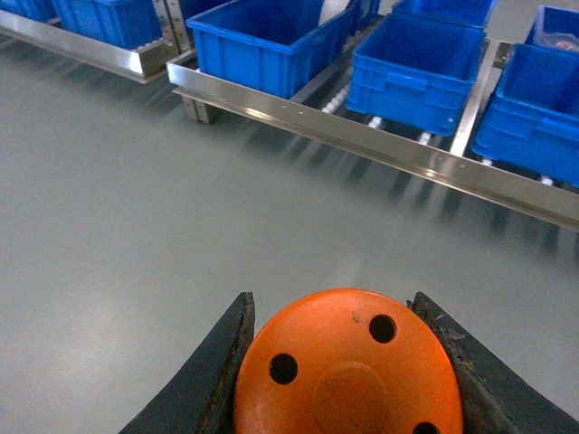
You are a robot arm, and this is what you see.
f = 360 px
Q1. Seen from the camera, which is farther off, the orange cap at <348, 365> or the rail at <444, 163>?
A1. That would be the rail.

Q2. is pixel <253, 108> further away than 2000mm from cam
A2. No

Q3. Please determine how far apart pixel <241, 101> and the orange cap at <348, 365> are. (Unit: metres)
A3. About 1.170m apart.

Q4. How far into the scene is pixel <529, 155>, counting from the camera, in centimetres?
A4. I'd say 91.4cm.

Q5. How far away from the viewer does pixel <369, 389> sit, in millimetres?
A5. Somewhere near 69mm.

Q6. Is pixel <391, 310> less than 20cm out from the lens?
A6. Yes

